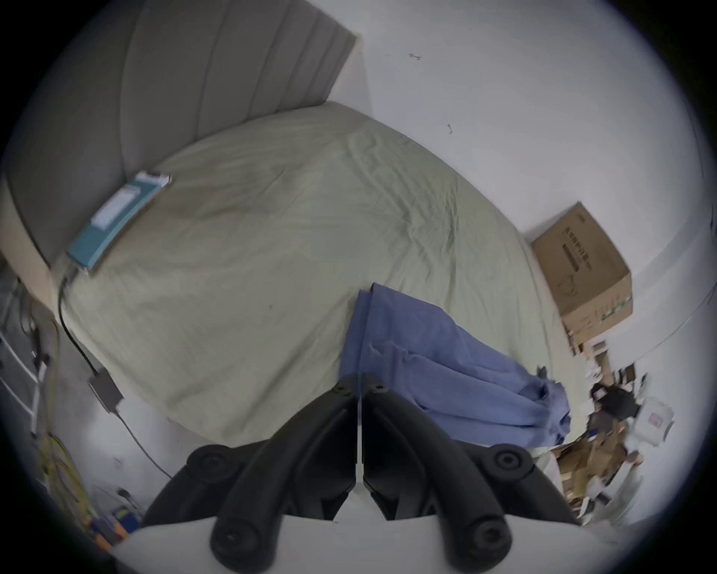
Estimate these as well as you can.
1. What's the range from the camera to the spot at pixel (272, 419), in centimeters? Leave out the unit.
13.1
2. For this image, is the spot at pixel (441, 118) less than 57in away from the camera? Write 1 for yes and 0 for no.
1
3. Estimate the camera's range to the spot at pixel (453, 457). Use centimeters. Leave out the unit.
4.4
